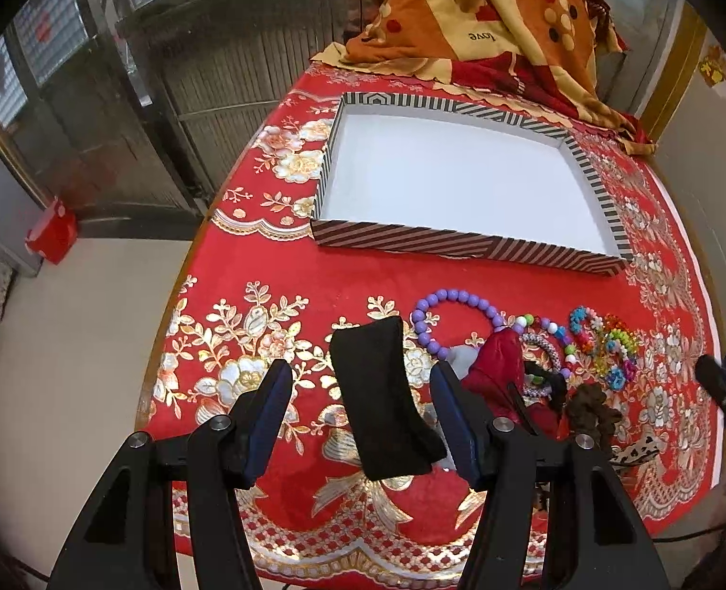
What depth would a depth sensor at the camera report for point <204, 370>? Reply in plain English.

The scene depth at point <204, 370> is 20.5 cm.

Which is the closer of the two, point <204, 147> or point <460, 172>? Reply in plain English.

Of point <204, 147> and point <460, 172>, the camera is closer to point <460, 172>.

Estimate depth: point <226, 195>. Reply in plain English.

The scene depth at point <226, 195> is 26.3 cm.

Checking: how far is point <204, 147> from point <475, 318>? Reply in plain English.

Point <204, 147> and point <475, 318> are 118.8 cm apart.

